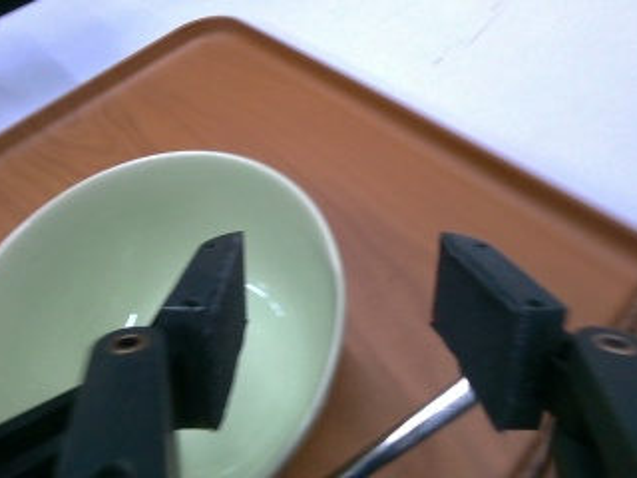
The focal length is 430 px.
Prompt: what is distance between the surface at <146, 238> and the surface at <508, 210>
[inches] Reply in plain English.
Response: The segment joining the surface at <146, 238> and the surface at <508, 210> has a length of 6.2 in.

Prompt: how far away is the surface at <634, 307> from the camera in this shot
[inches] Reply in plain English.
Response: The surface at <634, 307> has a depth from the camera of 6.5 in.

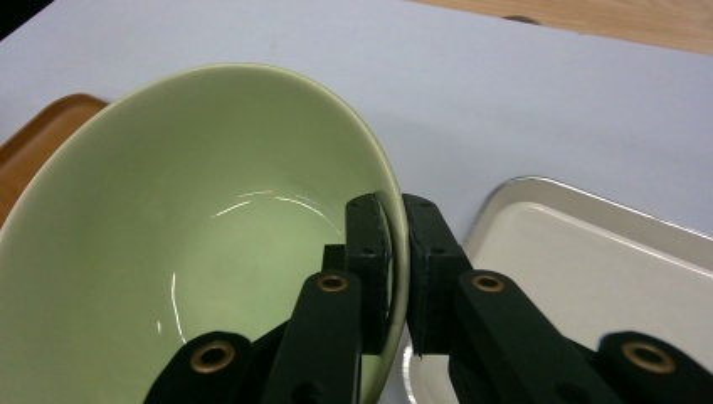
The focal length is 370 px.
Prompt: what is distance between the surface at <217, 221> and the surface at <560, 191>
[inches] Reply in plain English.
Response: The segment joining the surface at <217, 221> and the surface at <560, 191> has a length of 7.2 in.

Prompt: how far away is the bowl near <194, 244> from the camera in this shot
[inches] Reply in plain English.
Response: The bowl near <194, 244> has a depth from the camera of 5.3 in.

